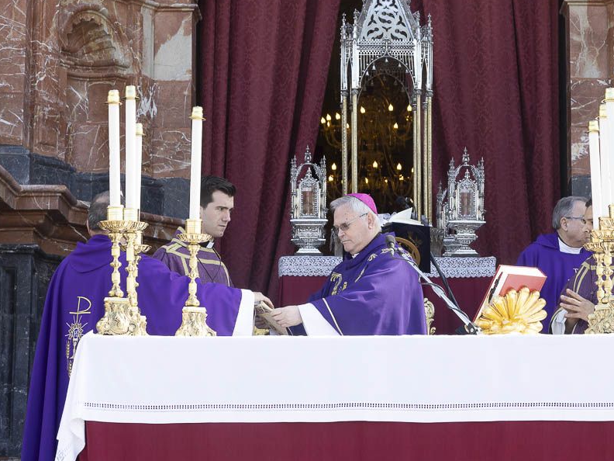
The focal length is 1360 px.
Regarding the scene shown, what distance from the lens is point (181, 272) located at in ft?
22.2

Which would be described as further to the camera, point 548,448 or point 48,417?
point 48,417

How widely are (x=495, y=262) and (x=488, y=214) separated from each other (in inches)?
38.7

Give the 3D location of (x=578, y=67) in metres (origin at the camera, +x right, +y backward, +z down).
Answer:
(1.86, -9.27, -1.12)

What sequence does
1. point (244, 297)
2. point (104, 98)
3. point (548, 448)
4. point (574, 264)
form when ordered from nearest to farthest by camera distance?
point (548, 448) < point (244, 297) < point (574, 264) < point (104, 98)

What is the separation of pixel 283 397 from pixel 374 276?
1.05 m

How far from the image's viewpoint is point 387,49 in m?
8.86

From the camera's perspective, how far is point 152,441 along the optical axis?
450 cm

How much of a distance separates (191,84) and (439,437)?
5357mm

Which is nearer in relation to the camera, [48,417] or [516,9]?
[48,417]

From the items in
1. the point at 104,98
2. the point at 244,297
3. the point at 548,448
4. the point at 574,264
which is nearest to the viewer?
the point at 548,448

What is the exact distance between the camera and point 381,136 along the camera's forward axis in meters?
9.36

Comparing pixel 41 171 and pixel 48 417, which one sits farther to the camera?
pixel 41 171

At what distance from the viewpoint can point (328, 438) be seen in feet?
14.7

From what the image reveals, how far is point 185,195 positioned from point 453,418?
16.4 feet

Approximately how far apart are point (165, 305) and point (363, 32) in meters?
3.74

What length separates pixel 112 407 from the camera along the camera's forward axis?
4.53 meters

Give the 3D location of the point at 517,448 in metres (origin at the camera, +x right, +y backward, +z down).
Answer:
(0.70, -4.46, 0.72)

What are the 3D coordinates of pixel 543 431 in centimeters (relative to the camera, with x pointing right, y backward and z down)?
(78, -446, 66)

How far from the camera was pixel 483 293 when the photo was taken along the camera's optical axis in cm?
807

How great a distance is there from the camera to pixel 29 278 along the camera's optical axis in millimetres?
8205

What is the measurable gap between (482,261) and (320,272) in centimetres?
98

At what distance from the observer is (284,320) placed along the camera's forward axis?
5.30 m
